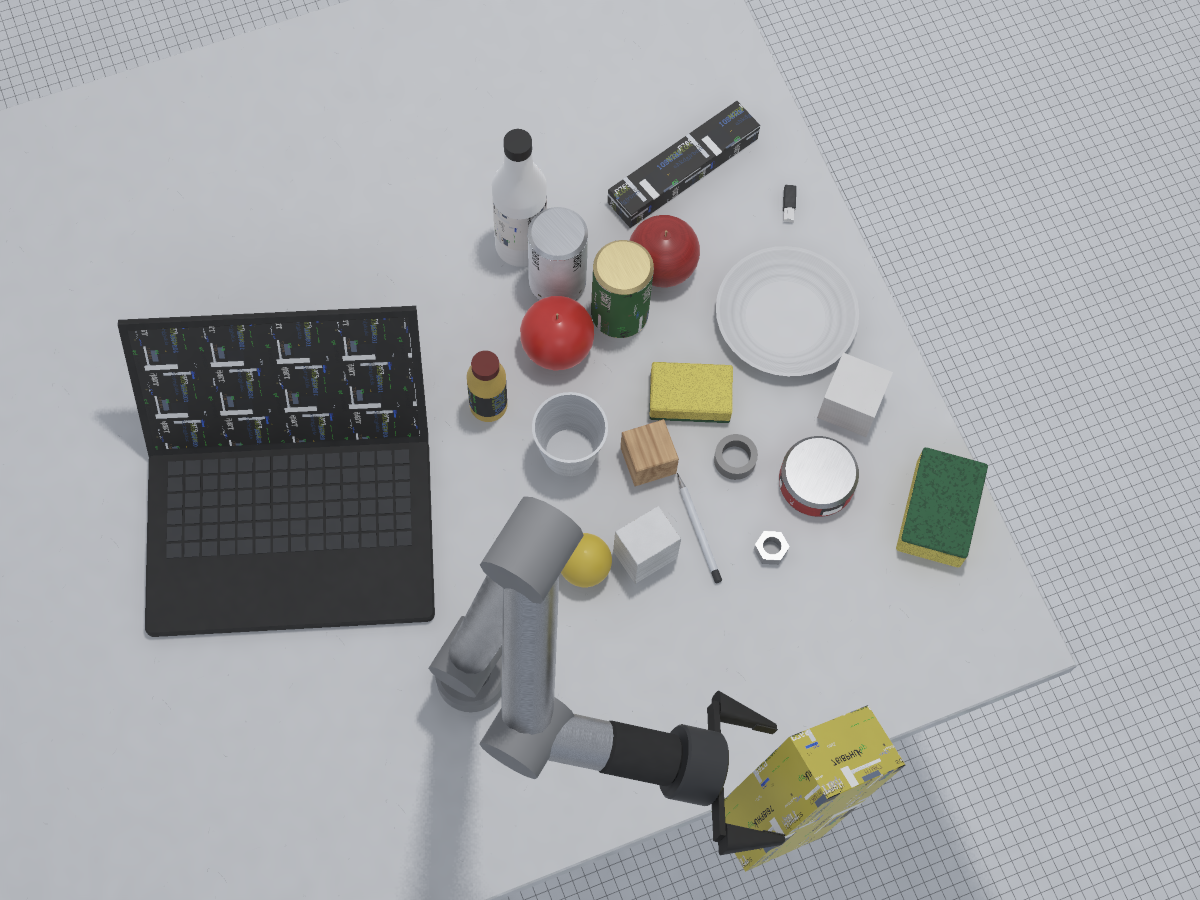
<question>Is it the spot at pixel column 1078, row 165 or the can seen at column 557, row 253 that's closer to the camera?
a. the can seen at column 557, row 253
b. the spot at pixel column 1078, row 165</question>
<answer>a</answer>
<question>Tell me the distance from the viewpoint to the spot at pixel column 842, row 118.
a. 16 feet
b. 43 feet
c. 27 feet
d. 10 feet</question>
<answer>d</answer>
<question>What's the range from the camera to the spot at pixel column 228, row 169?
a. 32 feet
b. 3 feet
c. 15 feet
d. 7 feet</question>
<answer>d</answer>
<question>What is the depth value of the sponge seen at column 942, row 507?
a. 3 feet
b. 2 feet
c. 7 feet
d. 5 feet</question>
<answer>c</answer>
<question>How long would a straight line from the spot at pixel column 685, row 513 to the sponge seen at column 942, row 507 be in feet? A rough figure will do.</question>
<answer>1 foot</answer>
